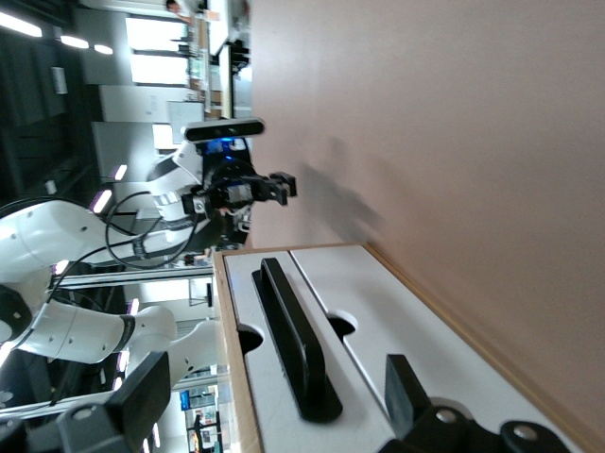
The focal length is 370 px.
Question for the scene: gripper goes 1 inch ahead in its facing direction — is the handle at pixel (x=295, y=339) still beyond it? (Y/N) Y
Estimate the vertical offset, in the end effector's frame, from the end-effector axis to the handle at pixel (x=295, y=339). 1.0 inches down
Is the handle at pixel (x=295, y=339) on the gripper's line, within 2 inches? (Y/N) Y
